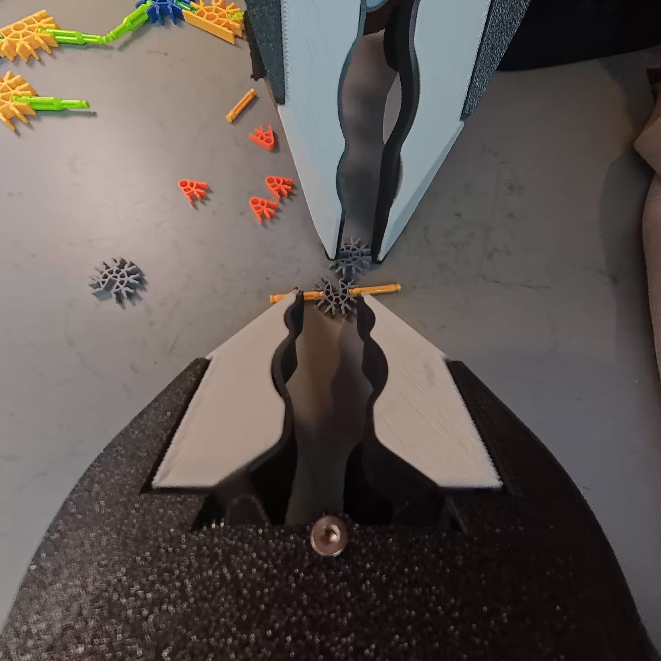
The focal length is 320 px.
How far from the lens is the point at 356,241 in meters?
0.17

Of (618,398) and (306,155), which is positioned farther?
(618,398)

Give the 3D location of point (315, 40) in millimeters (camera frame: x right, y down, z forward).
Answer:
(-5, -94, 105)

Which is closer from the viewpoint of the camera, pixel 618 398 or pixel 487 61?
pixel 487 61

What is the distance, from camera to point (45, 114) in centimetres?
18.2

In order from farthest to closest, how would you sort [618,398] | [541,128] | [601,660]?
[541,128]
[618,398]
[601,660]

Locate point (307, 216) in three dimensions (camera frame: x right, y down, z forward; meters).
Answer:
(-0.012, -0.061, 0.172)

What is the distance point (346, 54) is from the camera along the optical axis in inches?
4.24

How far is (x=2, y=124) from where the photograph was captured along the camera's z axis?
179mm

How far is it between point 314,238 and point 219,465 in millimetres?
128

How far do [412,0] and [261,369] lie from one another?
0.13m

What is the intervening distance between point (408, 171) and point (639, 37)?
23.0 centimetres

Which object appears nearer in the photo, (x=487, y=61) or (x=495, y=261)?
(x=487, y=61)

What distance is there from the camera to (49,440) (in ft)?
0.45

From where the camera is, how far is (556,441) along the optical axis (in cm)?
14.4

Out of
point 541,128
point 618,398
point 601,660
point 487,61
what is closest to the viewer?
point 601,660

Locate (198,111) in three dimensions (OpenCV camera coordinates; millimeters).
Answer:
(-76, -127, 188)

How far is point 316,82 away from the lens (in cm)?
11.1

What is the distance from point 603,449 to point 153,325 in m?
0.21

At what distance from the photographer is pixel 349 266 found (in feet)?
0.53

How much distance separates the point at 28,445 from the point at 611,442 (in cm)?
25.2

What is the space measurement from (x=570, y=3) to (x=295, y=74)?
214 millimetres

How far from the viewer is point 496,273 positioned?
16.7 centimetres
